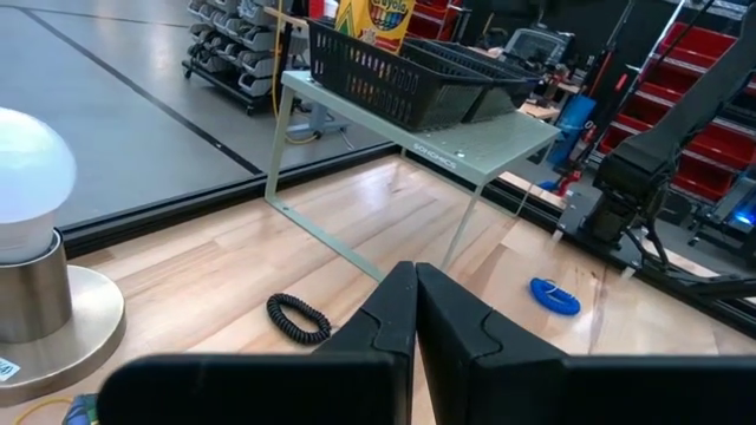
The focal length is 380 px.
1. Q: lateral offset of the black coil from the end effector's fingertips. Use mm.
Left: 67 mm
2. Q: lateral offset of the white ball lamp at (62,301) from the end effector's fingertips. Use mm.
Left: 206 mm
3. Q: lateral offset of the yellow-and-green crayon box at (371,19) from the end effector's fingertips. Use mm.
Left: 20 mm
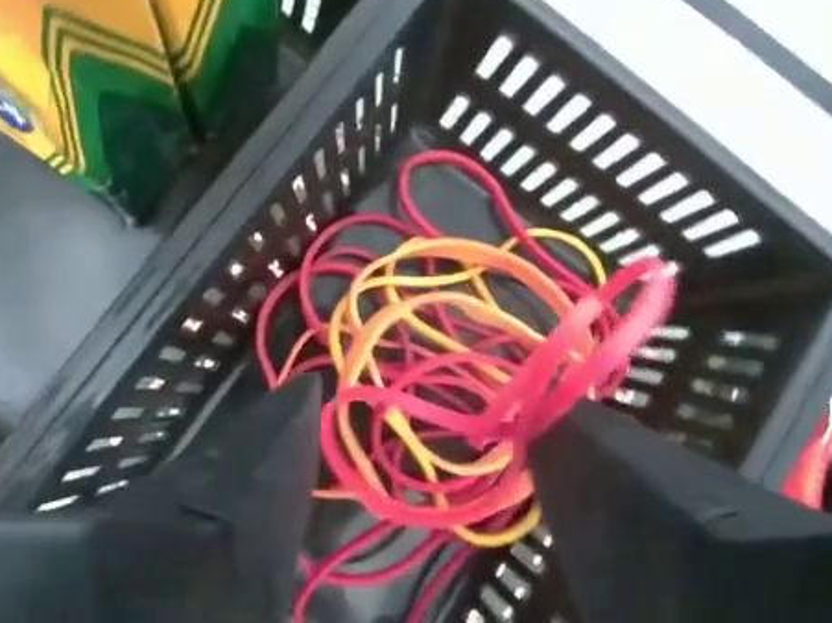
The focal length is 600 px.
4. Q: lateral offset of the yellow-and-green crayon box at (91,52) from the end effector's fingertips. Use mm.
Left: 54 mm
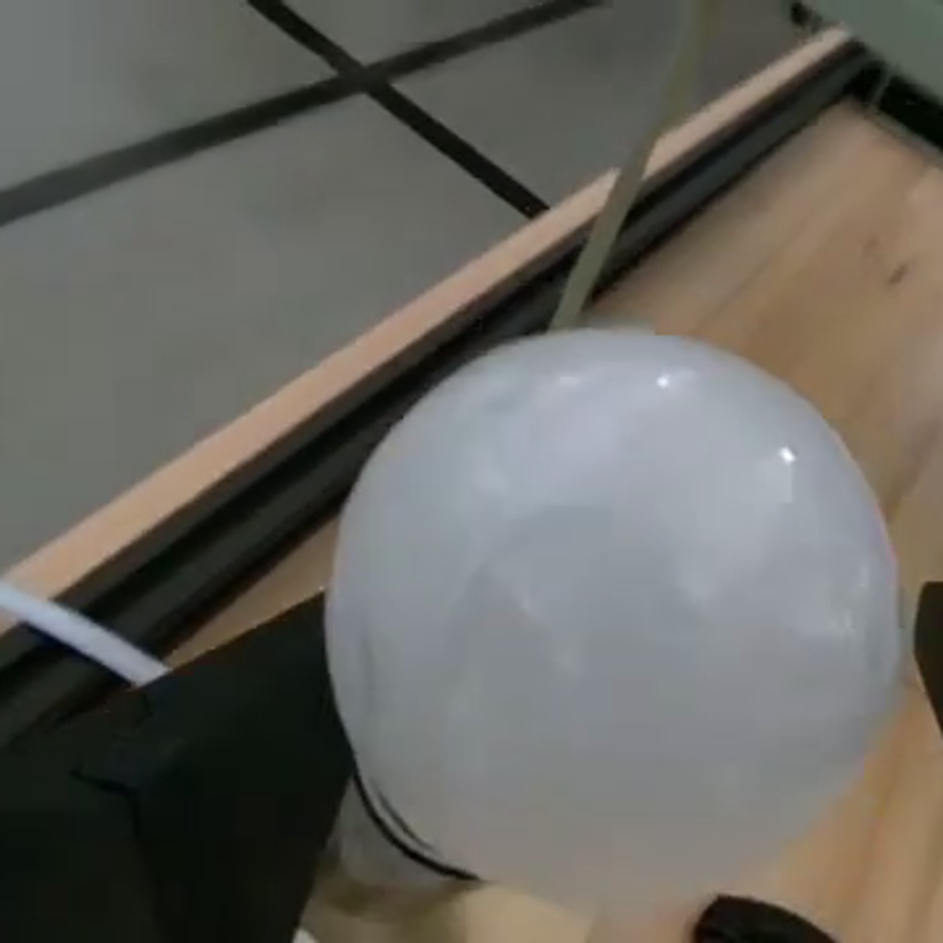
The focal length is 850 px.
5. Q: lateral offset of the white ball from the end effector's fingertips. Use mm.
Left: 7 mm
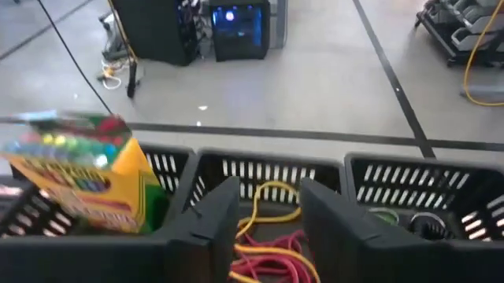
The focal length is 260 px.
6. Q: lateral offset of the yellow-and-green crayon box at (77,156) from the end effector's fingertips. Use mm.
Left: 104 mm
